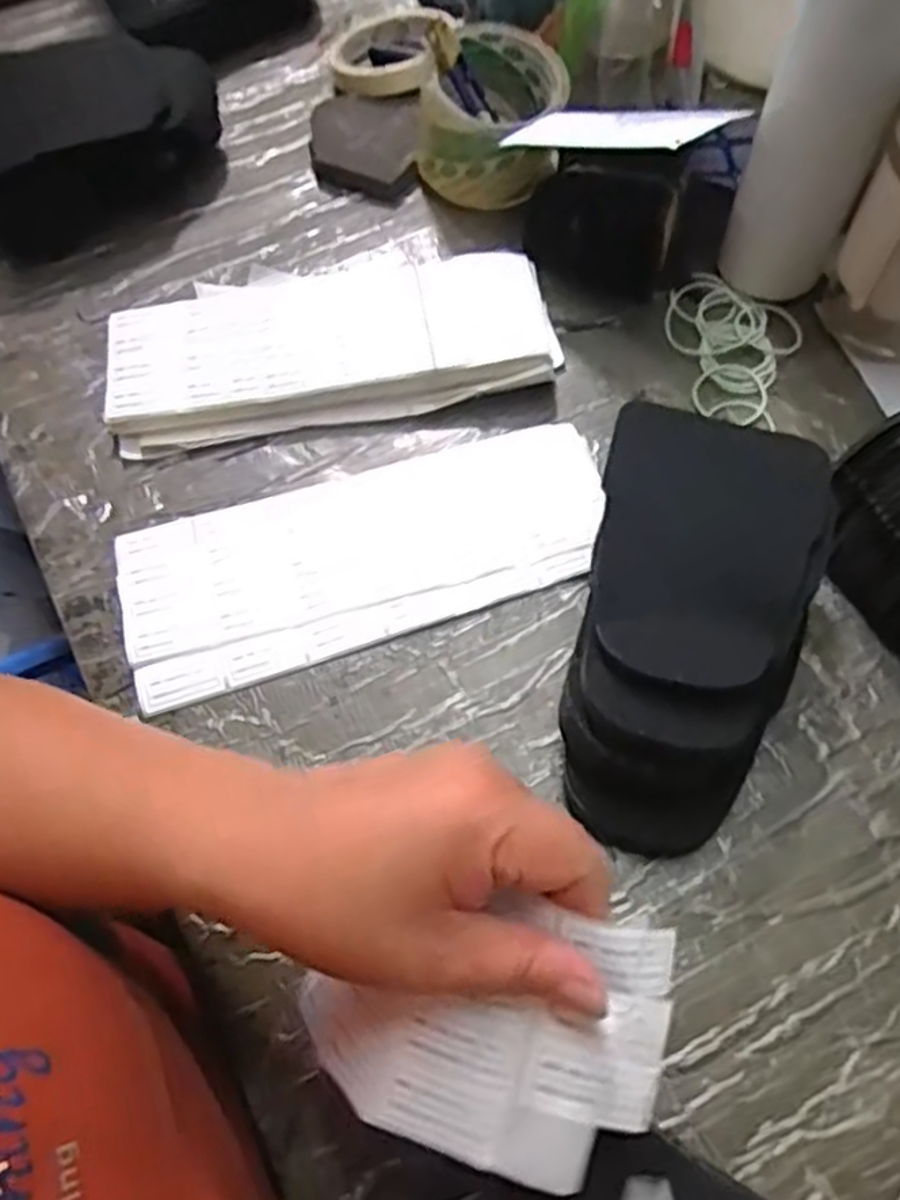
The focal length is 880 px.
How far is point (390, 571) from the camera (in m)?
0.467
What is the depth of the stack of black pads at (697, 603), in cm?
41.2
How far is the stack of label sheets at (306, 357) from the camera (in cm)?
52.7
